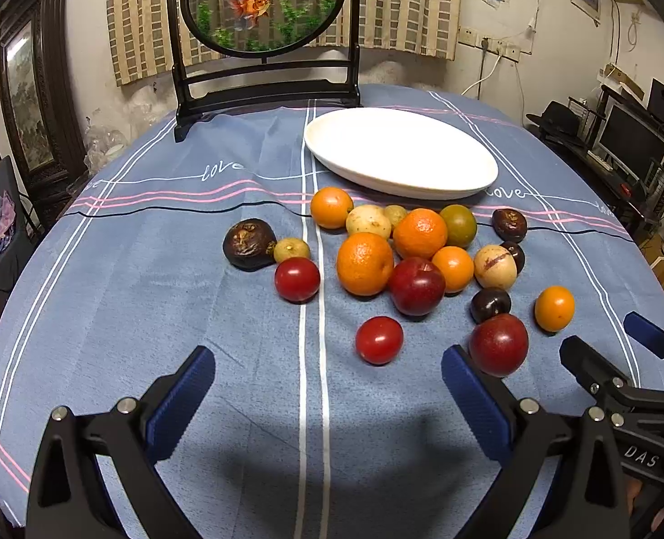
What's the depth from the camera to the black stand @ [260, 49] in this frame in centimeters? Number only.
38.0

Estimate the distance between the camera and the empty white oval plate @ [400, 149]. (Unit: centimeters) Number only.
35.8

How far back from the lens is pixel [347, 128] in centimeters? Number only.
37.9

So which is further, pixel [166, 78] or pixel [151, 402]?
pixel [166, 78]

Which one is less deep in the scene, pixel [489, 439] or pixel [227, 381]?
pixel [489, 439]

